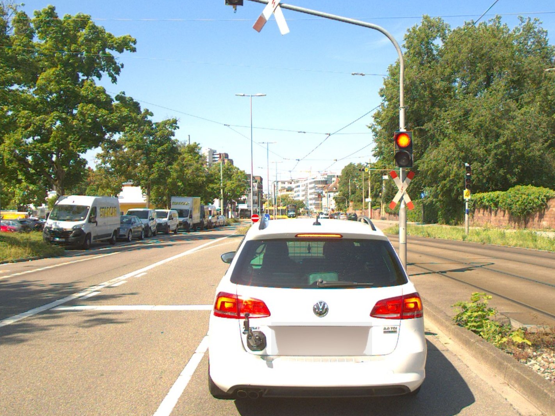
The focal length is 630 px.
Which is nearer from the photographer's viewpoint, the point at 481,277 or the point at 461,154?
the point at 481,277

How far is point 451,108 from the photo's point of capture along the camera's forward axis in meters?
55.3

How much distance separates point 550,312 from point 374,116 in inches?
2050

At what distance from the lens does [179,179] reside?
6466cm

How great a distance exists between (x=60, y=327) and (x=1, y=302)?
127 inches

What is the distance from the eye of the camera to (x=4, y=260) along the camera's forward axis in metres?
22.7

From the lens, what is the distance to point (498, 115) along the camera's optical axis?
5031 cm

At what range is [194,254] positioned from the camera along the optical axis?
76.2 feet

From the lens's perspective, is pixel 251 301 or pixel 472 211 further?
pixel 472 211

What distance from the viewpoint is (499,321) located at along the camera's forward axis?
7931mm

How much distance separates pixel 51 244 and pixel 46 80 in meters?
9.04

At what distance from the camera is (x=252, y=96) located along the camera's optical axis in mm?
49005

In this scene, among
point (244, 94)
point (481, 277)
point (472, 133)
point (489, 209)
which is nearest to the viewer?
point (481, 277)

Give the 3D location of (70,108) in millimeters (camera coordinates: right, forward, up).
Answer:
(-11209, 34756, 5148)

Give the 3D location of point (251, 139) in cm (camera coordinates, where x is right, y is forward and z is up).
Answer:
(-202, 4905, 509)

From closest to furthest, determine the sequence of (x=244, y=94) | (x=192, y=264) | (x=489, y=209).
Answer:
(x=192, y=264)
(x=489, y=209)
(x=244, y=94)

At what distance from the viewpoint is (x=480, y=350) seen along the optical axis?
6660mm

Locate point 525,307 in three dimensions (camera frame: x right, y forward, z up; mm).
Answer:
(3579, 8969, -1367)

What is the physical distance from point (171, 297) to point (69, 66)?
25.9 m

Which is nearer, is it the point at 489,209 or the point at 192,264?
the point at 192,264

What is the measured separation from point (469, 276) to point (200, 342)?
24.8ft

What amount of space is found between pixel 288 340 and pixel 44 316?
6279 mm

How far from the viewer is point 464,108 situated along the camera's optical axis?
52.4 meters
